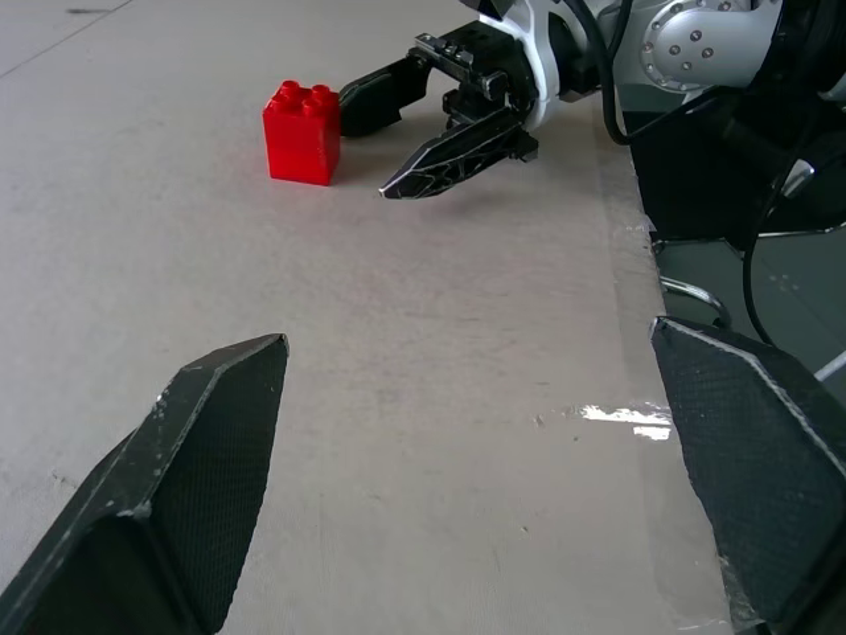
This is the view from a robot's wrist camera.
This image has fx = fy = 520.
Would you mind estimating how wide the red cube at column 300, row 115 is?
Best guess: 3.9 centimetres.

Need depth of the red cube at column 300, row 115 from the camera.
Depth: 26.1 centimetres.

